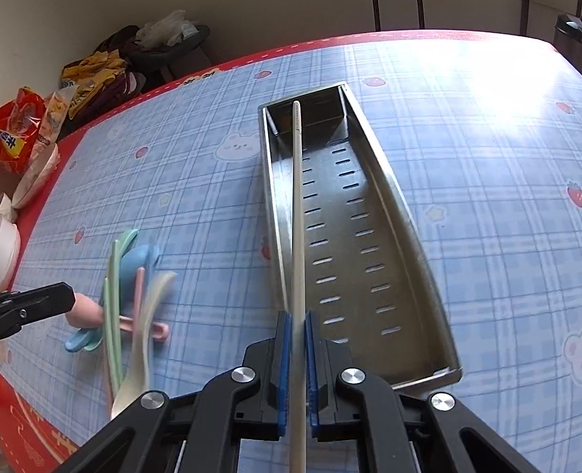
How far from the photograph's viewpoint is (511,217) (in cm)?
19.5

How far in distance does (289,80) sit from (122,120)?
0.38m

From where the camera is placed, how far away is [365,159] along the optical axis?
26.6 centimetres

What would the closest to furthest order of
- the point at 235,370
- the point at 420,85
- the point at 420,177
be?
the point at 235,370, the point at 420,177, the point at 420,85

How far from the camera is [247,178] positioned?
30.0 centimetres

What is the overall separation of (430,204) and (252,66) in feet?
1.29

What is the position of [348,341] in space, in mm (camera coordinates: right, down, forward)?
(39, 73, 191)

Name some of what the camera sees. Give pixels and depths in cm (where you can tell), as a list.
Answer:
- blue checked tablecloth (513, 212): 19.7 cm
- cream spoon (140, 346): 22.2 cm
- cream chopstick (296, 222): 15.2 cm
- steel tray (398, 222)

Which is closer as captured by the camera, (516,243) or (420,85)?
(516,243)

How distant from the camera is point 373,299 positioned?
0.20m

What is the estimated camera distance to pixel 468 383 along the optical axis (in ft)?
0.49

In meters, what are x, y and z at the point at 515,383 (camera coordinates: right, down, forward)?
(0.153, 0.100, 0.137)

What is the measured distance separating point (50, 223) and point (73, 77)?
2.427 feet

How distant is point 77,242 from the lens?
0.35 metres

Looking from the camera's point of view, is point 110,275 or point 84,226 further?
point 84,226

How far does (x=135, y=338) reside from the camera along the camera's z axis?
22.6cm

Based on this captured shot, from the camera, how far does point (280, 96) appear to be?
36.6cm

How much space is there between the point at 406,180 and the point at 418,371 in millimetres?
160
